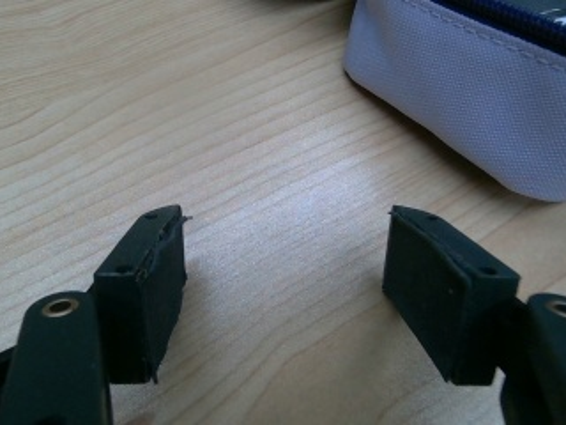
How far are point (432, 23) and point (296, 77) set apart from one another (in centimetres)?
5.4

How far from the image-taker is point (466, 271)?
0.069 meters

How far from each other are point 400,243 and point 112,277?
60 millimetres

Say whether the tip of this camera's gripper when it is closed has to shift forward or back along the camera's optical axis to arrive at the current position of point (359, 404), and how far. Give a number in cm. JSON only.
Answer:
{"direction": "back", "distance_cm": 2.0}

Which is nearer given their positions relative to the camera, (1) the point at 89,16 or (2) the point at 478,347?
(2) the point at 478,347

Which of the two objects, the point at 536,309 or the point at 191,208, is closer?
the point at 536,309

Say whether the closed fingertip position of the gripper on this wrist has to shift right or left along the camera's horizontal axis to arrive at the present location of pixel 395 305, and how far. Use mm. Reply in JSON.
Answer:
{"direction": "right", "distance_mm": 30}

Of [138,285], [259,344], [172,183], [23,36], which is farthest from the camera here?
[23,36]

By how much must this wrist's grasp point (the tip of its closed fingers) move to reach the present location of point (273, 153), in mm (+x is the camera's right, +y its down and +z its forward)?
(-3, -28, 18)

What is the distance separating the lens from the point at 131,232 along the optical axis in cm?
7.8

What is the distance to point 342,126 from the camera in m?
0.141

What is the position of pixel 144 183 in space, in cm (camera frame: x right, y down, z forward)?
(-4.5, -1.0, 12.2)

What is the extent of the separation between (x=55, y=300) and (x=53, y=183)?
7.1cm

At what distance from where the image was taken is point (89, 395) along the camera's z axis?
47 mm

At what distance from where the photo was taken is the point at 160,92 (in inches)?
5.63

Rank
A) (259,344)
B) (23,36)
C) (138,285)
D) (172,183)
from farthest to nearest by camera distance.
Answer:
(23,36) → (172,183) → (259,344) → (138,285)

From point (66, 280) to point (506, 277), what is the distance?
105 mm

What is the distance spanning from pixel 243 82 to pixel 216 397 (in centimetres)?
11.1

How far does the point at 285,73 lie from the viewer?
0.502 ft

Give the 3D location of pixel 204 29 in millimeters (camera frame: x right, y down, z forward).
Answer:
(-34, -80, 164)

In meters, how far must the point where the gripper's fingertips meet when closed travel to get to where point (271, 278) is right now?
0.012

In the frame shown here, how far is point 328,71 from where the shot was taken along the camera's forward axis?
15.5cm

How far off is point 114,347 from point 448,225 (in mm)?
70

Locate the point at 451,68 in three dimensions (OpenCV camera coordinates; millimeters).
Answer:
(48, -41, 115)

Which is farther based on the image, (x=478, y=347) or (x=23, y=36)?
(x=23, y=36)

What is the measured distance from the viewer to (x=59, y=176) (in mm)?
121

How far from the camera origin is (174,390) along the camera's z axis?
92 mm
